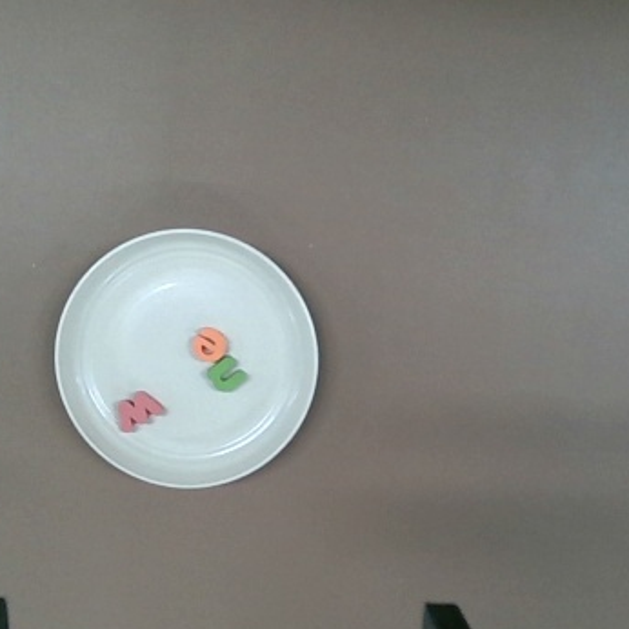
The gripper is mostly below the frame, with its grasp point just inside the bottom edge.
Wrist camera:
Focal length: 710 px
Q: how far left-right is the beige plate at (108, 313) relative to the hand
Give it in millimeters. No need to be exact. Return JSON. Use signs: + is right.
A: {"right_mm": -109}
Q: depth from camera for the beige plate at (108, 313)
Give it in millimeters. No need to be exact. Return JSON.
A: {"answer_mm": 543}
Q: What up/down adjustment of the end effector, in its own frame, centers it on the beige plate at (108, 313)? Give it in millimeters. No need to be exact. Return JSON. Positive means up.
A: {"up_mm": 53}
